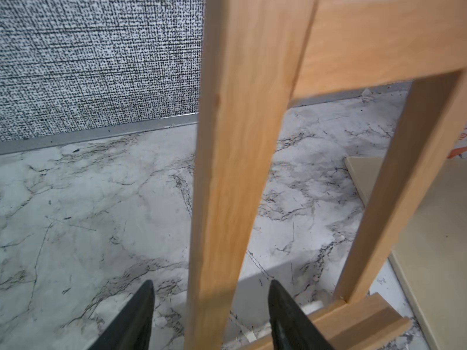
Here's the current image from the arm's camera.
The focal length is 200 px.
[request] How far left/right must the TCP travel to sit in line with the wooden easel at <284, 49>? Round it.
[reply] right 2 cm
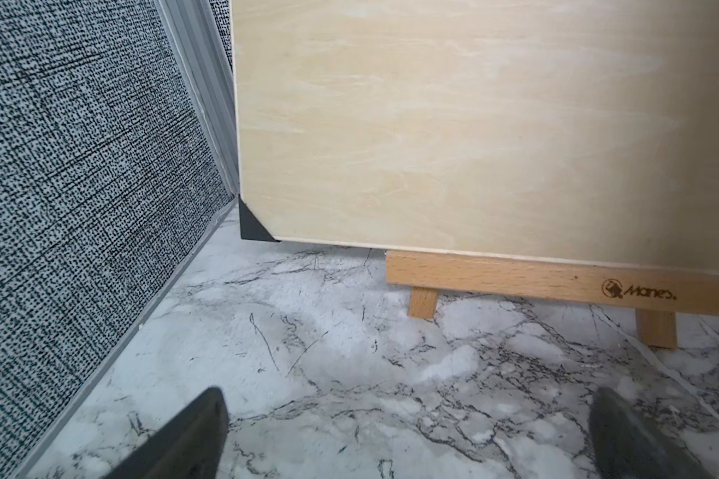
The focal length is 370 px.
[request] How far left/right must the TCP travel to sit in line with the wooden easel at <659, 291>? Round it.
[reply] right 15 cm
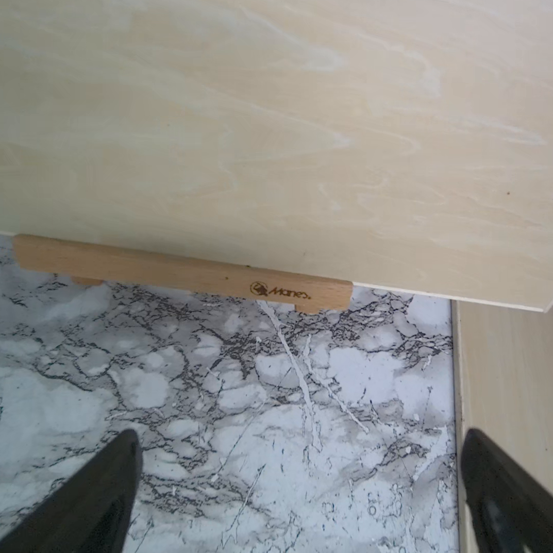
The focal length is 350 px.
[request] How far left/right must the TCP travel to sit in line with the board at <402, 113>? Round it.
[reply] right 5 cm
